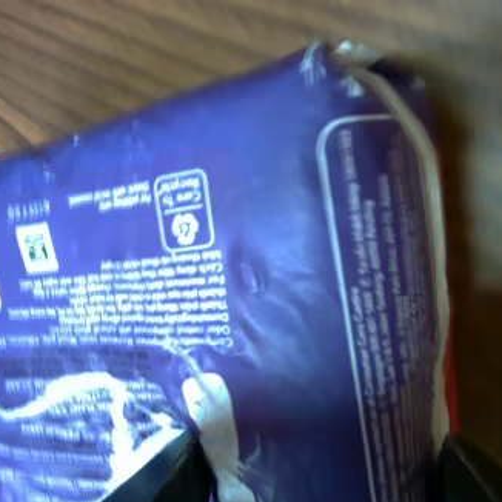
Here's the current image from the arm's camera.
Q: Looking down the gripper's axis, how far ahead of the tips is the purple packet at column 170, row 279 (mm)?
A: 6 millimetres
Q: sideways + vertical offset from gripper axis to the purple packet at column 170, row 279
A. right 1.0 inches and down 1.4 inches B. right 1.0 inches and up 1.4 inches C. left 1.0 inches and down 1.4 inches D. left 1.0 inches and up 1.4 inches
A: D.
